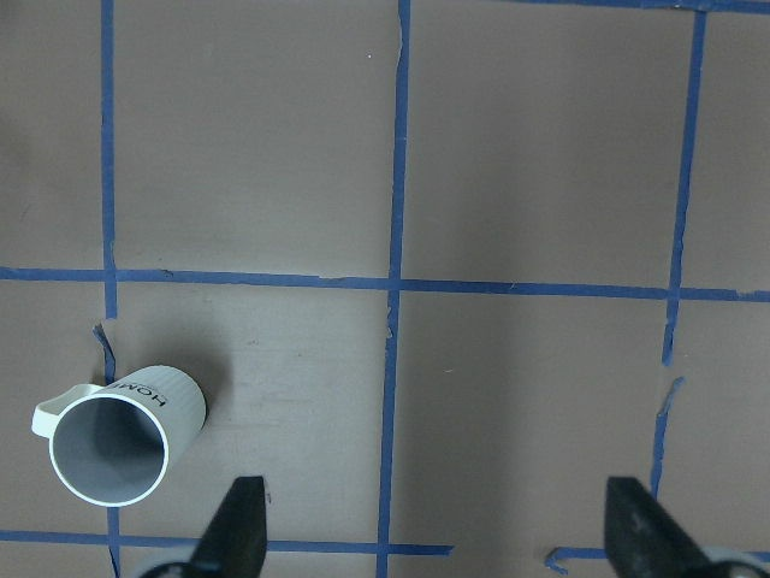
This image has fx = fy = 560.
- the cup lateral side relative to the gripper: Left
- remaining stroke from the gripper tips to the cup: 11.5 inches
